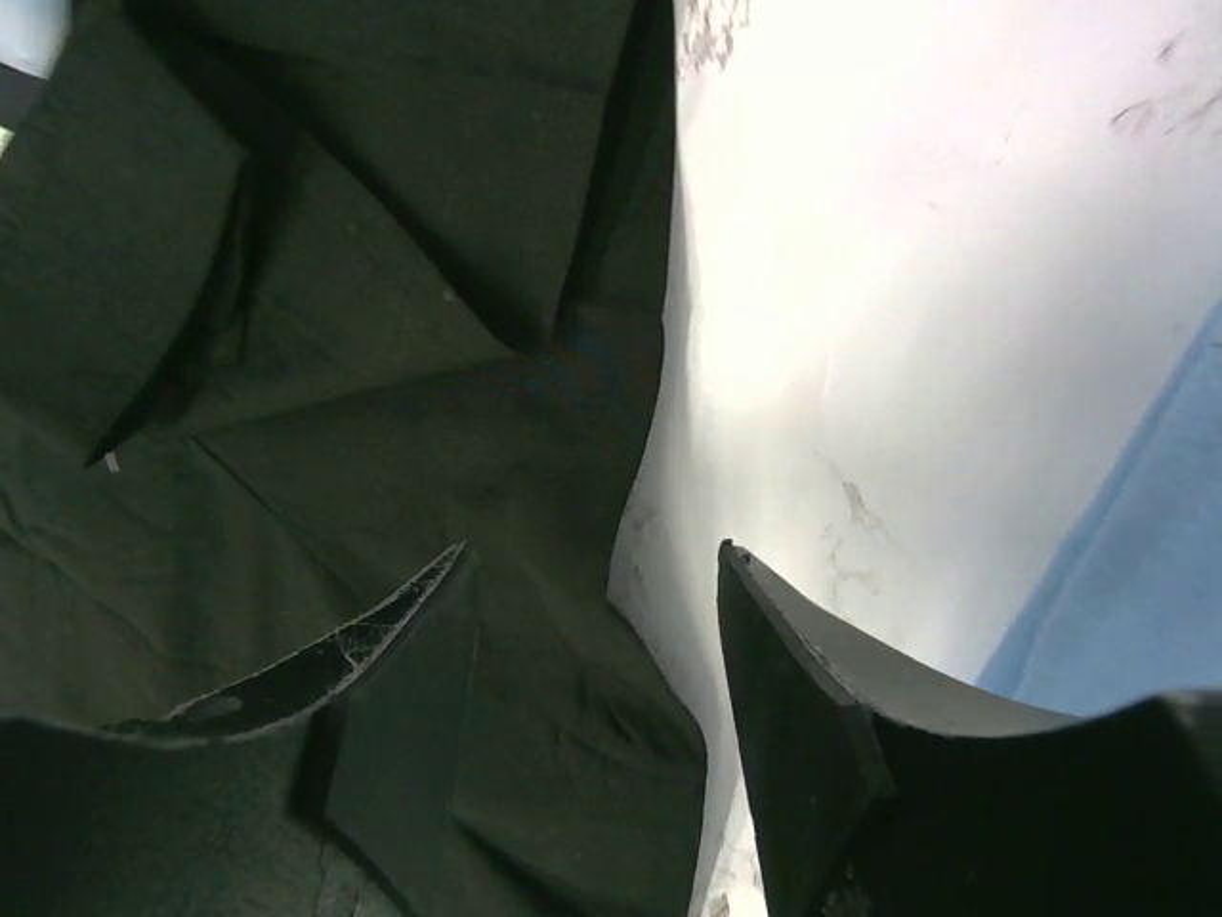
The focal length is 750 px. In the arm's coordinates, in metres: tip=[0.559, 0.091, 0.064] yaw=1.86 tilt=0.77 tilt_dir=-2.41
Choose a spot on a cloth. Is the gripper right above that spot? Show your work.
Cloth: pixel (333, 256)
Spot straight below the gripper: (670, 508)
Error right in the picture ~ -0.091 m
Error up in the picture ~ 0.065 m
Picture right, in the arm's axes = (cos(yaw), sin(yaw)) = (cos(1.86), sin(1.86)) = (-0.285, 0.958)
Picture up, in the arm's axes = (-sin(yaw), cos(yaw)) = (-0.958, -0.285)
Move = error right * picture right + error up * picture up = -0.091 * (-0.285, 0.958) + 0.065 * (-0.958, -0.285) = (-0.036, -0.106) m
Target = tip + move = (0.559, 0.091) + (-0.036, -0.106) = (0.523, -0.015) m
Distance to move = sqrt((-0.036)**2 + (-0.106)**2) = 0.112 m
Lined up (within 0.02 m)? 0.112 >= 0.02, so no
